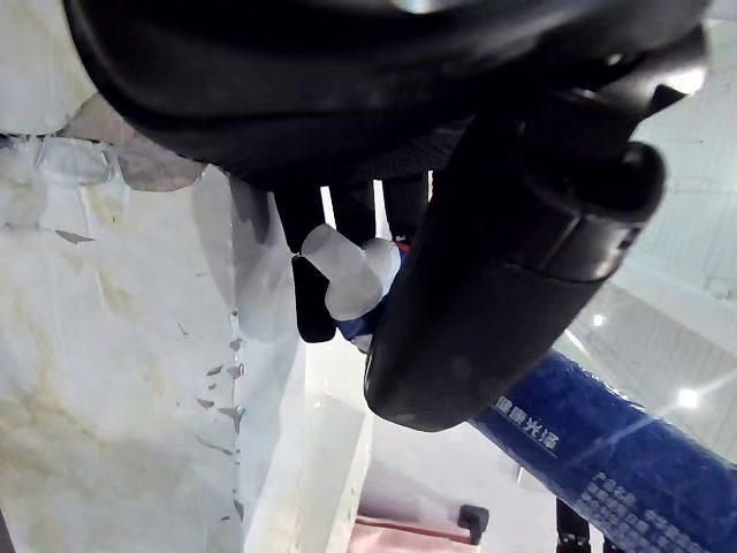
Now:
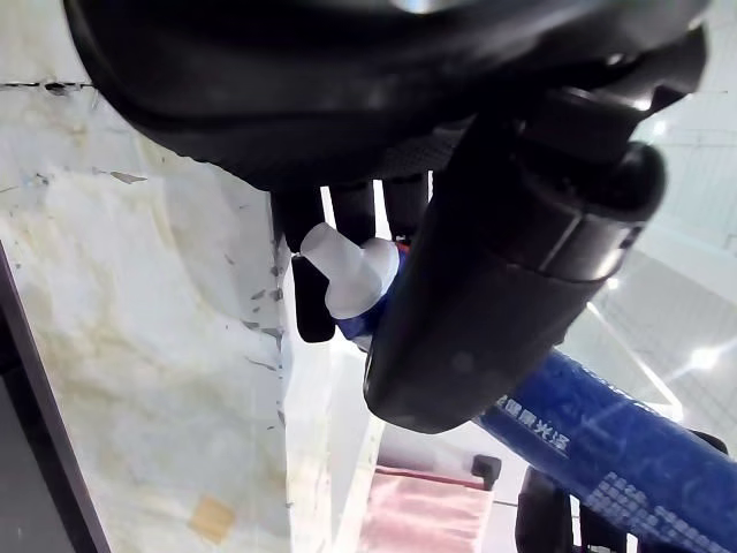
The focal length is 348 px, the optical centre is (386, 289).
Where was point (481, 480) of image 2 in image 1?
[468, 533]
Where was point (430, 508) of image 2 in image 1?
out of view
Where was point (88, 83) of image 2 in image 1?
[35, 140]
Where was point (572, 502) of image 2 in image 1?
out of view
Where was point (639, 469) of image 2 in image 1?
on the gripper
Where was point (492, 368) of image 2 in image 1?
on the gripper
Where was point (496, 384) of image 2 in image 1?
on the gripper
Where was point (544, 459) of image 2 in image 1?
on the gripper
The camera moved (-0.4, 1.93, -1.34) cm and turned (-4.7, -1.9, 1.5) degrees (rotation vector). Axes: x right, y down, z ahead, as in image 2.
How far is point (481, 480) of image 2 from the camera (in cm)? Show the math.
In image 1: (468, 533)
Lens distortion: small
With the camera's turn undone = (468, 533) rotated by (4.7, 1.9, -1.5) degrees = (481, 492)
Disparity in y = 492 - 480 = 12 px
Pixels from centre = 492 - 289 = 203 px
Depth = (focal length * move down - pixels from centre * move ahead) / disparity = (348 * 1.93 - 203 * (-1.34)) / 12 = (671.64 - (-272.02)) / 12 = 943.66 / 12 = 78.6 cm
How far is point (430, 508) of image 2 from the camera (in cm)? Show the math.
In image 1: out of view, so can't triangulate
Depth by eye ≈ 80.8 cm
